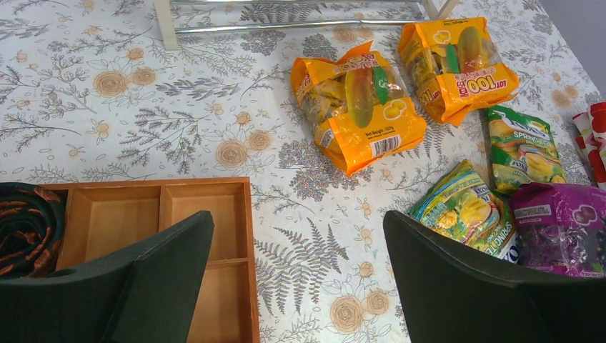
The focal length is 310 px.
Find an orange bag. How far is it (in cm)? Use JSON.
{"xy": [366, 123], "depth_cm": 38.1}
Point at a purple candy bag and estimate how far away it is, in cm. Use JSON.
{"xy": [558, 210], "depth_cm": 36.8}
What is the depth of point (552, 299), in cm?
5.0
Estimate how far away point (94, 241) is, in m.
0.319
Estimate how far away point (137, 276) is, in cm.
7.9
